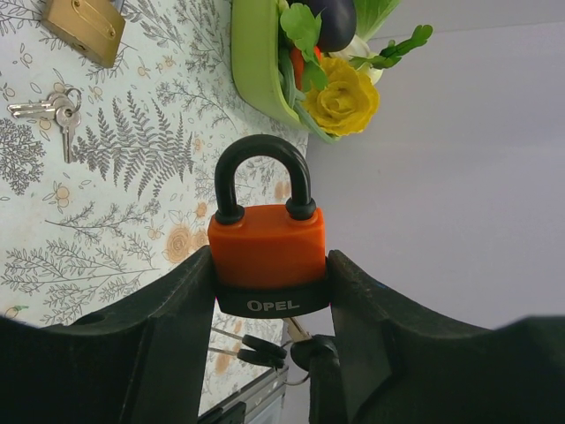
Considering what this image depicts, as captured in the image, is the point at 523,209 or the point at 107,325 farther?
the point at 523,209

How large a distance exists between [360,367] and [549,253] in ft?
2.18

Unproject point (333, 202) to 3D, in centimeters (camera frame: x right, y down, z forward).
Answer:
(12.5, -2.7, 75.0)

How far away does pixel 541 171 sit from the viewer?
607 mm

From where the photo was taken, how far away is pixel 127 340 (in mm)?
62

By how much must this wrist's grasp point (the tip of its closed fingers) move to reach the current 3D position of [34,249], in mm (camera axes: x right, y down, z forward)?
(-178, 8, 106)

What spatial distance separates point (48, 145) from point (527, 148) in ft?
2.38

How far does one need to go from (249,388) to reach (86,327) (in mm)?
616

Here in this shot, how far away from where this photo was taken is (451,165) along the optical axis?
26.23 inches

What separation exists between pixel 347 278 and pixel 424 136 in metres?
0.67

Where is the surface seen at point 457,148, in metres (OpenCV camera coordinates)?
(0.352, -0.128, 0.665)

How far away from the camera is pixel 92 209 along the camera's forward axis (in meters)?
0.30

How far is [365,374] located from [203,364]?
0.06 meters

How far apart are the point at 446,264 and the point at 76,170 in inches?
24.61

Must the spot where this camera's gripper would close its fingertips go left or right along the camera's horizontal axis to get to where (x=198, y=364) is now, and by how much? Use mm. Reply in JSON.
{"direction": "left", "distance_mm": 25}

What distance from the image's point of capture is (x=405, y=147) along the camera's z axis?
70.4 centimetres

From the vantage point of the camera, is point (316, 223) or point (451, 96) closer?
point (316, 223)

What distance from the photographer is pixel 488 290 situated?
619 millimetres

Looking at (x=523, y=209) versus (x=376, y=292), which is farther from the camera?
(x=523, y=209)

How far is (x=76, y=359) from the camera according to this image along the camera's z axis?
0.156 ft

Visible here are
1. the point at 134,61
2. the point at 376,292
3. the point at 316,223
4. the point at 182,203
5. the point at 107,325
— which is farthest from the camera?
the point at 182,203

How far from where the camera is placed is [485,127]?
65.0cm

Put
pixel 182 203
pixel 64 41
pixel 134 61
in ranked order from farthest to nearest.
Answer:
pixel 182 203, pixel 134 61, pixel 64 41

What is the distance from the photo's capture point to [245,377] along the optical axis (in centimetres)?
59.4

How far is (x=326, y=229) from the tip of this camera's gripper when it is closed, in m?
0.61

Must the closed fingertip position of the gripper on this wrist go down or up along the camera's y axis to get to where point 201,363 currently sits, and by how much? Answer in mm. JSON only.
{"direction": "down", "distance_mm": 34}

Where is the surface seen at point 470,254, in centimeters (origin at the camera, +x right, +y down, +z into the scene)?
(36.1, 7.3, 63.7)
